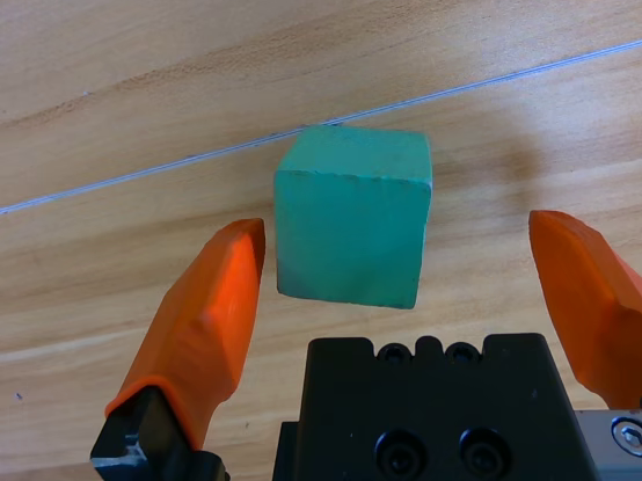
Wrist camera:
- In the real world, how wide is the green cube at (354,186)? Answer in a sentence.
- The green cube at (354,186) measures 40 mm across.
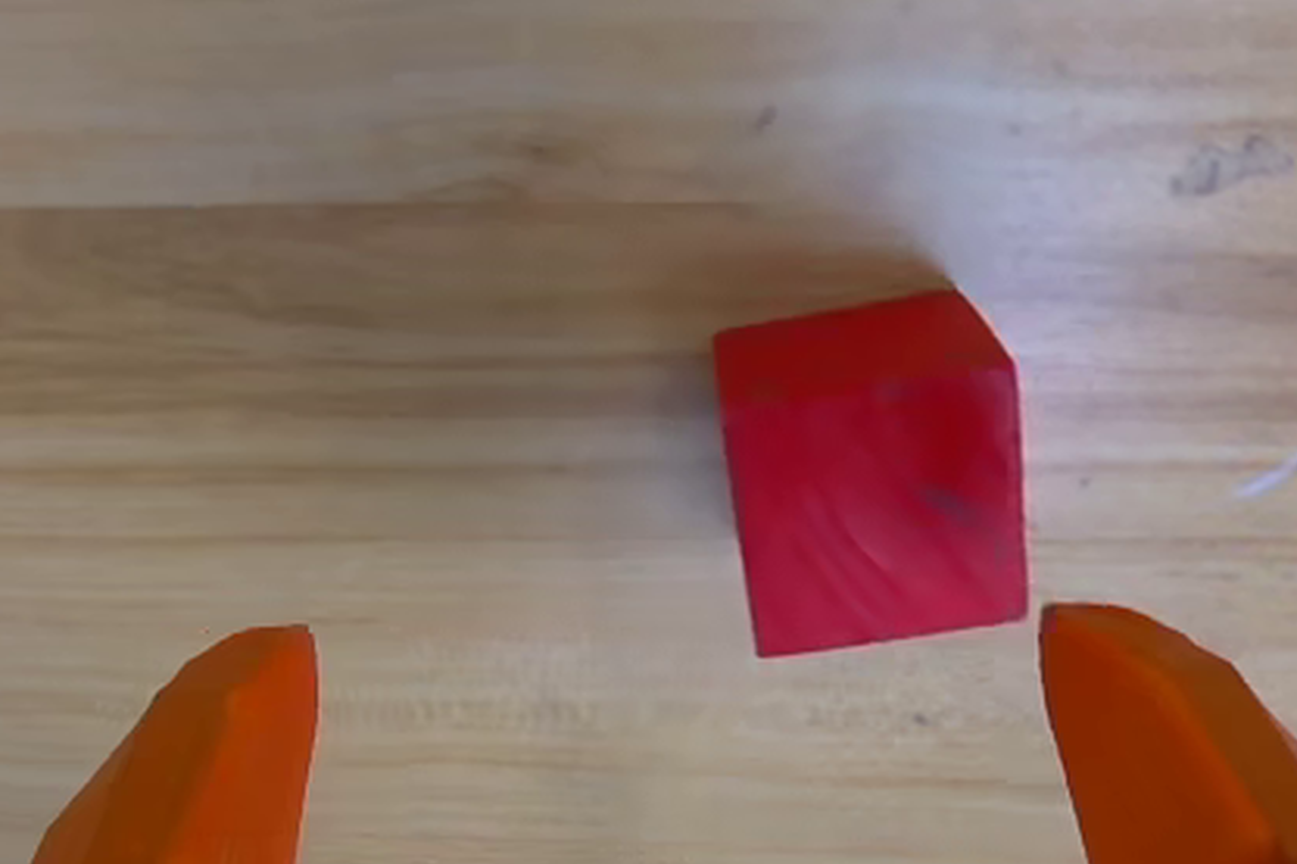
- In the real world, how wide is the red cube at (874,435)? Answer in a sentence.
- The red cube at (874,435) measures 38 mm across.
